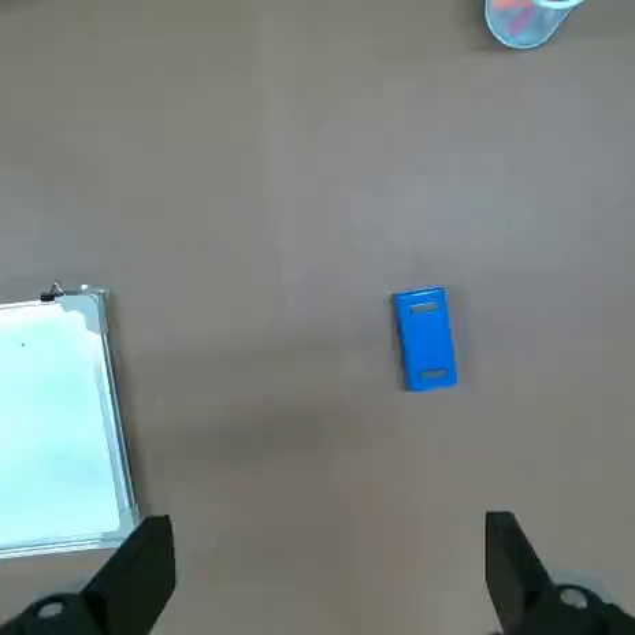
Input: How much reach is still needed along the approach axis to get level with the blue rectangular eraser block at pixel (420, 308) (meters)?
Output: 0.416 meters
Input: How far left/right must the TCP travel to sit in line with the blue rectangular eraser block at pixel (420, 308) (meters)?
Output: right 0.068 meters
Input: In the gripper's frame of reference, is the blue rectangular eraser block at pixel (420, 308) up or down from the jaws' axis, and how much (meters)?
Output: up 0.030 meters
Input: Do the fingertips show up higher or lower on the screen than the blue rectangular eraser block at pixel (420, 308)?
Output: lower
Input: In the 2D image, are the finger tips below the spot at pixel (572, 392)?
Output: yes
